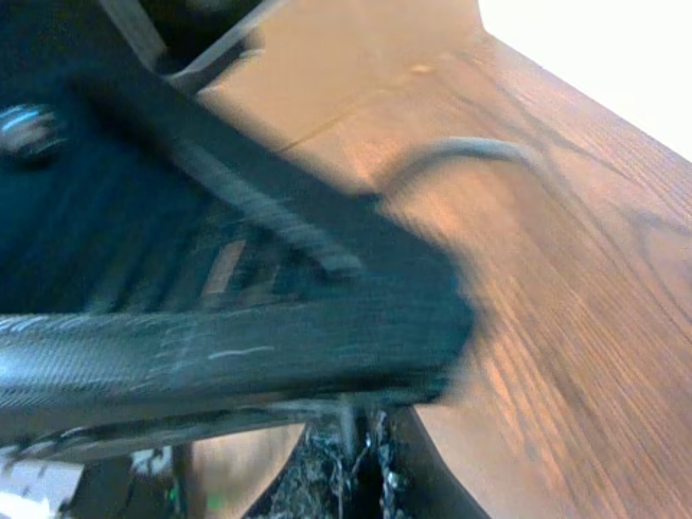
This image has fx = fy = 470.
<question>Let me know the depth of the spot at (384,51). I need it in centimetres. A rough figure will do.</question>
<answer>86</answer>
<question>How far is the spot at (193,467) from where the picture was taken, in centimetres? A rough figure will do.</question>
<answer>61</answer>
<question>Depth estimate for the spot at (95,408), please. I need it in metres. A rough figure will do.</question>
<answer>0.05</answer>
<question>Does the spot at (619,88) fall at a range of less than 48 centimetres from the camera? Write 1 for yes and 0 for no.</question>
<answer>0</answer>
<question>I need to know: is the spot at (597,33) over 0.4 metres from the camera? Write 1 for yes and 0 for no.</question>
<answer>1</answer>
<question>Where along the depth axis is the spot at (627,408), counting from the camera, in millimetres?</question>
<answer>438</answer>
